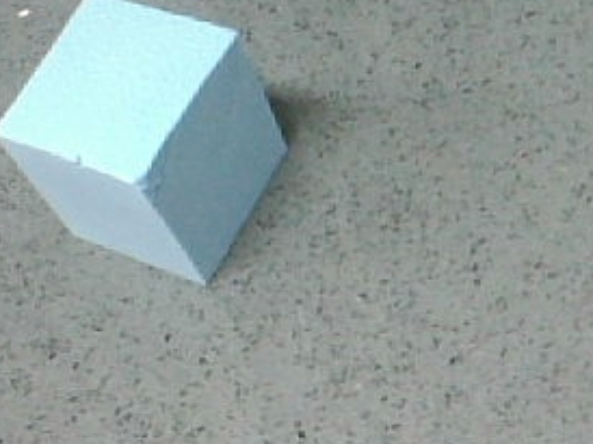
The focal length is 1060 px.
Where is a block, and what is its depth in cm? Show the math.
Location: (141, 128)
Endpoints: (40, 65), (260, 194)
Apparent size = √((260 − 40)² + (194 − 65)²) = 255 px
True size ≈ 8.3 cm
Distance from the camera = focal length × true size ÷ apparent size = 1060 × 8.3 ÷ 255 = 34.5 cm
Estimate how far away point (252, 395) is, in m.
0.341
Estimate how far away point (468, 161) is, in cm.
35.8
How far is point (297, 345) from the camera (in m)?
0.344
